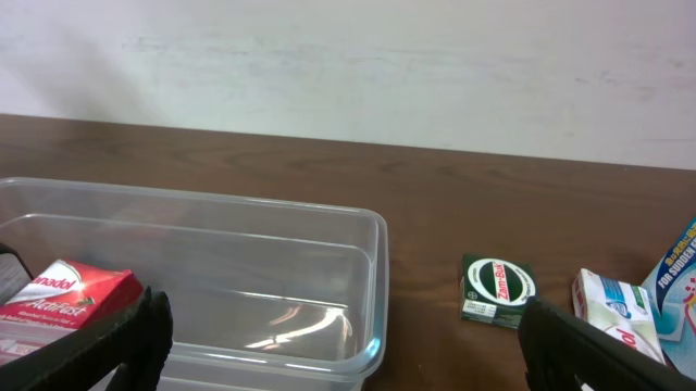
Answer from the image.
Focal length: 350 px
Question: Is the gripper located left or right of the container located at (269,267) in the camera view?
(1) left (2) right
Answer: 2

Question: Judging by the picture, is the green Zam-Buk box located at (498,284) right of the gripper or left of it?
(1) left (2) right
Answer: 2

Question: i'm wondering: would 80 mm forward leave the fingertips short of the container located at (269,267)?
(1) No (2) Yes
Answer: 2

